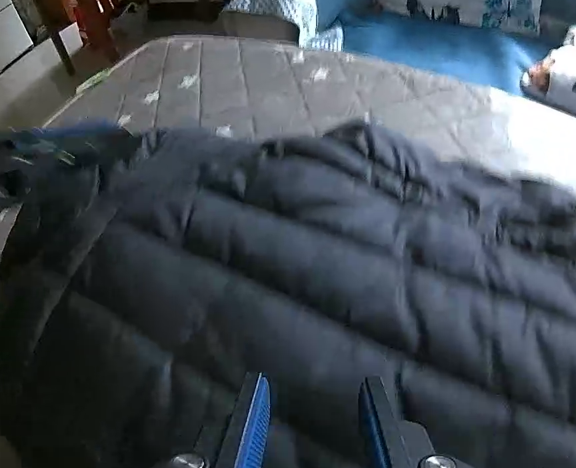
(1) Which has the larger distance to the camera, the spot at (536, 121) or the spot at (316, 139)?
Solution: The spot at (536, 121), I'd say.
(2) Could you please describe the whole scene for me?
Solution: A dark, padded garment with stitched channels is spread over a pale grey quilted surface. Two gripper tips are visible at the bottom edge, and blue and patterned fabrics can be seen in the background.
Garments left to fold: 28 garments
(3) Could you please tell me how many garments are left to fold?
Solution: There are 28 garments left to fold.
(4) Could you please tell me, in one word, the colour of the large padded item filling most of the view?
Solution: Black
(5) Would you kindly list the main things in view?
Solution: Padded jacket, quilted surface, blue fabric, gripper tips
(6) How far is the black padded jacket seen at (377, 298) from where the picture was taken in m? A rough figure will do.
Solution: 0.15 m.
